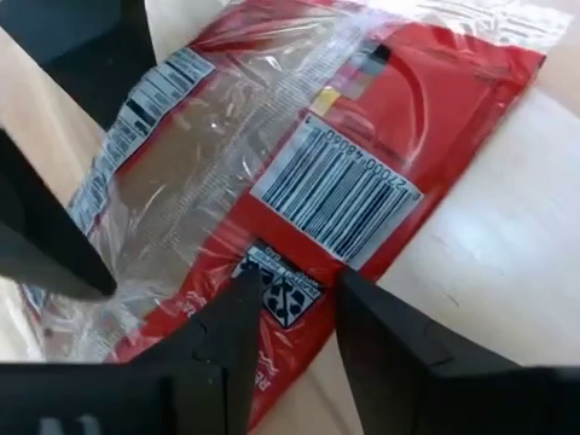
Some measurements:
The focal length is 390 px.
Tell me how far into the scene the barcode located at (337, 190) sits, measured from the camera. Give it in m. Round it. 0.10
Which is nearer to us in this shot, the point at (389, 91) or the point at (401, 347)? point at (401, 347)
Camera distance of the point at (278, 213), in m? Round it. 0.10
